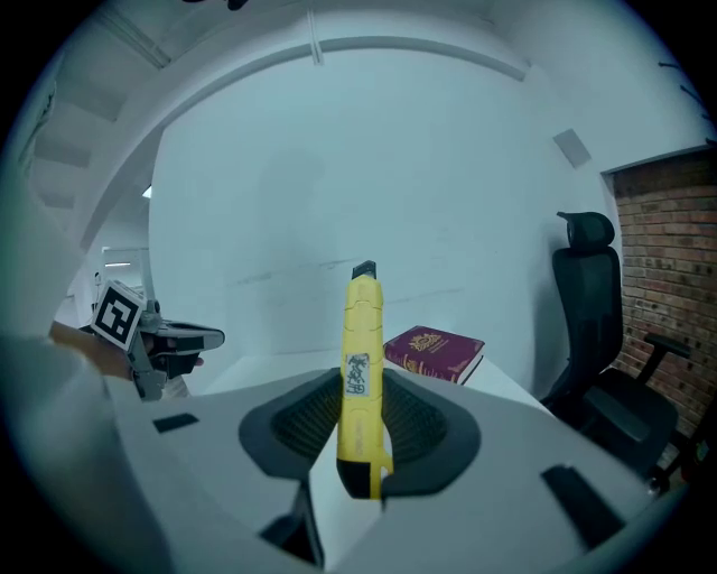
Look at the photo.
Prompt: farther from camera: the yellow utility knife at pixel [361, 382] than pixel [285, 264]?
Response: no

